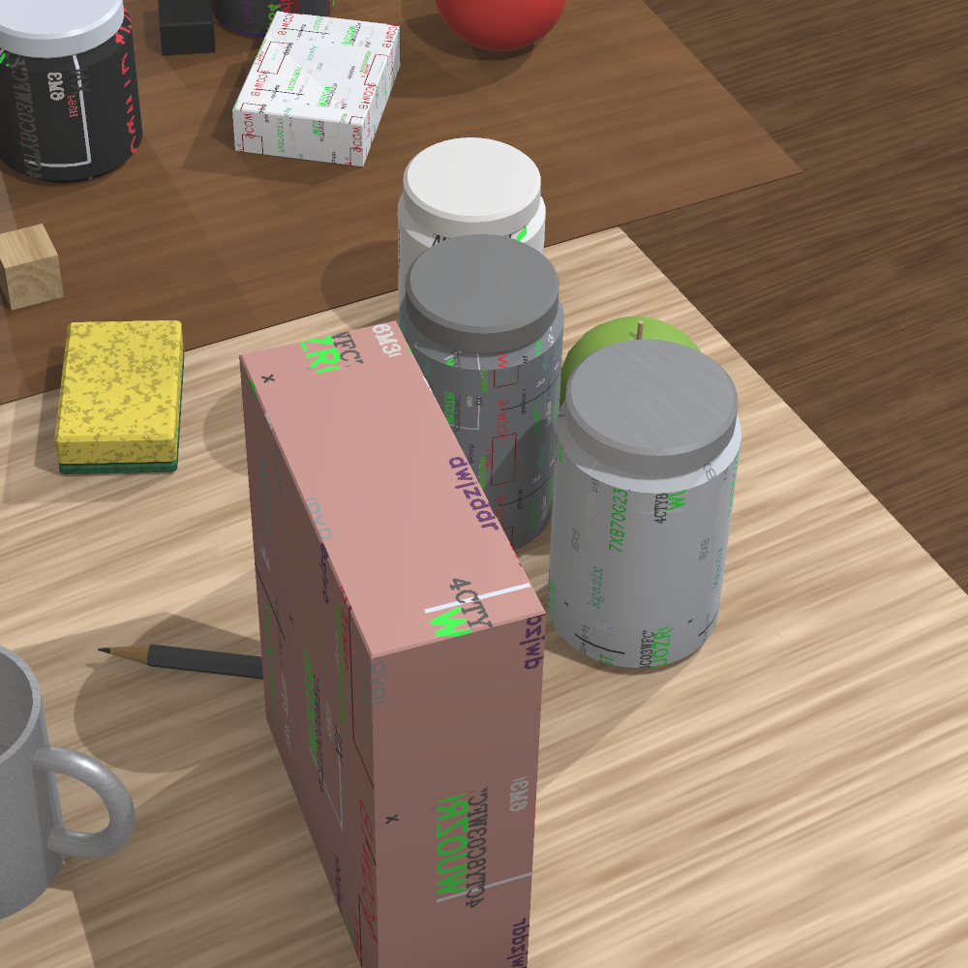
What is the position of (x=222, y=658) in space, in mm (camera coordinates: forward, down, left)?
(1010, 76, 114)

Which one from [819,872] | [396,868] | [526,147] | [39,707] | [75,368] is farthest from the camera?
[526,147]

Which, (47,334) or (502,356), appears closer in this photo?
(502,356)

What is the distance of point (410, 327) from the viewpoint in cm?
99.6

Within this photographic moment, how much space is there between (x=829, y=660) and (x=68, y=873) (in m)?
0.34

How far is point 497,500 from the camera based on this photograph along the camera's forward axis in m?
1.04

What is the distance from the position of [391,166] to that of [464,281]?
0.990 feet

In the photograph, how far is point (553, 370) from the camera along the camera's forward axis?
1.01 m

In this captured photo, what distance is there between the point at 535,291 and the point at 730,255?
1.72 metres

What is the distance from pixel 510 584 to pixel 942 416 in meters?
1.78

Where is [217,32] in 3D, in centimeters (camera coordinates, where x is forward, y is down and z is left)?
(136.8, -26.5, 15.7)

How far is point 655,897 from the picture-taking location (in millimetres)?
936

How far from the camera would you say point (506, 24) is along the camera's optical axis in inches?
51.90

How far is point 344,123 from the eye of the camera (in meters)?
1.26

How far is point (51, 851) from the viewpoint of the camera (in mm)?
927

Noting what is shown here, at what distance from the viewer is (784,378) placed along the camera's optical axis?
8.288 ft

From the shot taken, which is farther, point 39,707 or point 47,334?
point 47,334
